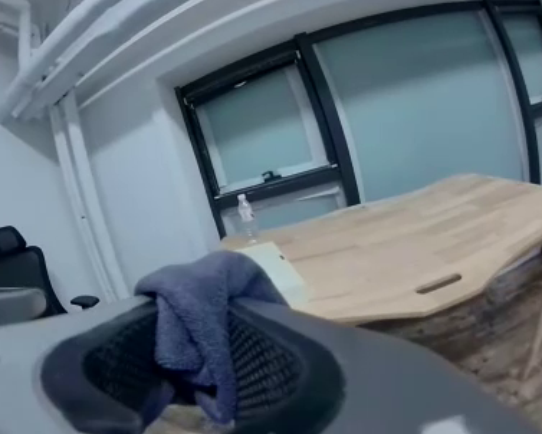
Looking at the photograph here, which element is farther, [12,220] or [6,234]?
[12,220]

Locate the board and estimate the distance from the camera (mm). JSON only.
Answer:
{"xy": [279, 268], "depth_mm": 630}

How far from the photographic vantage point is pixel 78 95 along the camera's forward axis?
1.028m

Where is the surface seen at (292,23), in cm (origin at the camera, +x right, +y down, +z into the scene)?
(20.8, -109.2, 101.9)

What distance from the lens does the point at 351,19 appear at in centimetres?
114.4

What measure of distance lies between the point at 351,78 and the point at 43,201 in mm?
2394

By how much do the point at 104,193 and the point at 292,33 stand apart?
68.88 inches

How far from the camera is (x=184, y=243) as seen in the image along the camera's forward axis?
134.4cm

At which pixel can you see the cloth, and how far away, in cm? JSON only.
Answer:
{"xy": [203, 325], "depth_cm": 8.3}

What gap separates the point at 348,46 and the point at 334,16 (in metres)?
0.237

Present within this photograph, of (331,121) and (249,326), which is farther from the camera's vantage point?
(331,121)

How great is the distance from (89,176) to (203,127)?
89.2 centimetres

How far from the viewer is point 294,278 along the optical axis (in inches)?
22.41

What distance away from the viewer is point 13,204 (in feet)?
2.620

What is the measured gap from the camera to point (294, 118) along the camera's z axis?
4.647ft

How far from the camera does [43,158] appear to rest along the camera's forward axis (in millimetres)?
1045

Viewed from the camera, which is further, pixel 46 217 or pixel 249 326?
pixel 46 217

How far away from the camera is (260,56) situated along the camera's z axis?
1242mm

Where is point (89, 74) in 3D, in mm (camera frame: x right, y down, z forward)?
(-1129, -951, 898)
